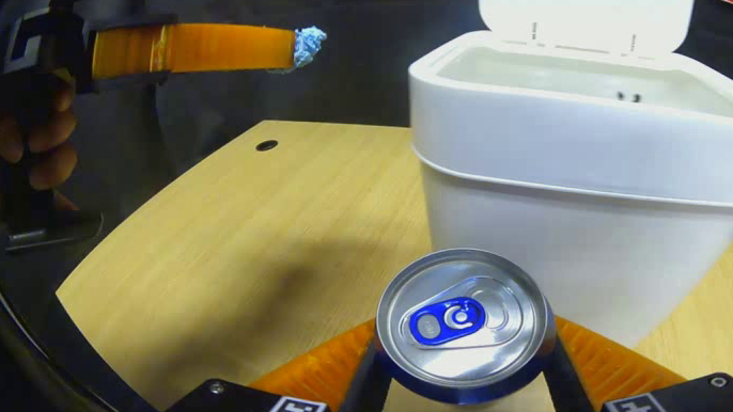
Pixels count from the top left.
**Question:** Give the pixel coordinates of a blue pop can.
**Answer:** column 464, row 322

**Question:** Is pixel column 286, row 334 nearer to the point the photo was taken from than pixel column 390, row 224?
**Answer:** Yes

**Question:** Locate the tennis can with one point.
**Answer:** Tennis can not found

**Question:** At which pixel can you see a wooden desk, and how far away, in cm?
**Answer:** column 278, row 233, 53 cm

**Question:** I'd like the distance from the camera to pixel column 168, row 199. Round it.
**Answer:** 67 cm

